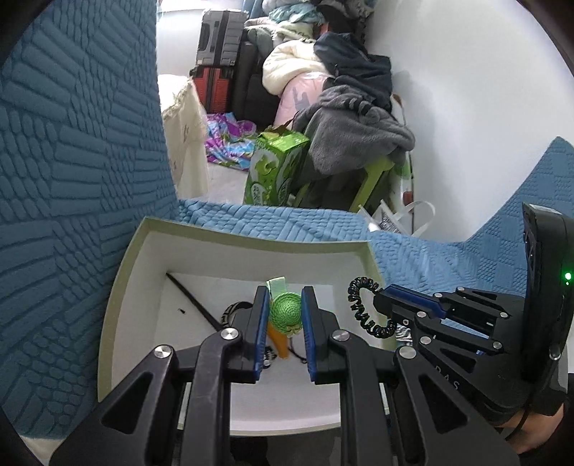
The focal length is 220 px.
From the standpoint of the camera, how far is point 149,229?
0.192m

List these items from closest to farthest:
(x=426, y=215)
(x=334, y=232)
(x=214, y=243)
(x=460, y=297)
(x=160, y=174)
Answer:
1. (x=460, y=297)
2. (x=214, y=243)
3. (x=160, y=174)
4. (x=334, y=232)
5. (x=426, y=215)

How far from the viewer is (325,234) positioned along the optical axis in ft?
1.202

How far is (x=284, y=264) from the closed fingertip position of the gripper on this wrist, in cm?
11.5

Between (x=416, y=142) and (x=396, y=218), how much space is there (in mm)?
376

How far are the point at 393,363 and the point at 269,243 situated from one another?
0.161m

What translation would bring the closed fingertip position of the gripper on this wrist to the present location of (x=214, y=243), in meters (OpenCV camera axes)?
(-0.068, -0.028, 0.080)

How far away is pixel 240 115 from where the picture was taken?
48.16 inches

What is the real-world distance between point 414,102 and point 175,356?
3.578ft

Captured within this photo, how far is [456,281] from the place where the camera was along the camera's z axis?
40.0 centimetres

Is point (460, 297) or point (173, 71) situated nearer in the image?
point (460, 297)

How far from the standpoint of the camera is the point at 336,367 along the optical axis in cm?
6.4

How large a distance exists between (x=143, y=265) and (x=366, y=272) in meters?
0.234

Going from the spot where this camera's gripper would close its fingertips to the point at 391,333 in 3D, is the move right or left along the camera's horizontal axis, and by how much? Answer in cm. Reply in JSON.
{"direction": "right", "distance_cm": 7.8}

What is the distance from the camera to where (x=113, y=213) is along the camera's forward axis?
15.5cm

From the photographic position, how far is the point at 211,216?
346 mm

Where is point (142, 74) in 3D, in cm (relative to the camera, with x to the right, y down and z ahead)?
(-14.6, -16.8, 14.4)

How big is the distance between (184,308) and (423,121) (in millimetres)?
1001

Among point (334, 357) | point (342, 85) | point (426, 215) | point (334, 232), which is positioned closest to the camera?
point (334, 357)

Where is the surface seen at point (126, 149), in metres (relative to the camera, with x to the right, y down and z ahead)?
(-0.151, -0.084, 0.159)

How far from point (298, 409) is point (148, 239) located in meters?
0.248

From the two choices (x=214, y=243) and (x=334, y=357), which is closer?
(x=334, y=357)

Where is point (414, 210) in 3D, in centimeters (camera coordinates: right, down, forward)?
(53.3, -10.8, 78.3)

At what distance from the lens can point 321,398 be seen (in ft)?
0.683

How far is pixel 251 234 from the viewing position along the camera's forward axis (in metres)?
0.339

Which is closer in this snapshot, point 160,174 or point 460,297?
point 460,297

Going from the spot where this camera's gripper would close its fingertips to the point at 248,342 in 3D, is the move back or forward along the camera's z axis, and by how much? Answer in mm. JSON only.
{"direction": "back", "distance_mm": 55}
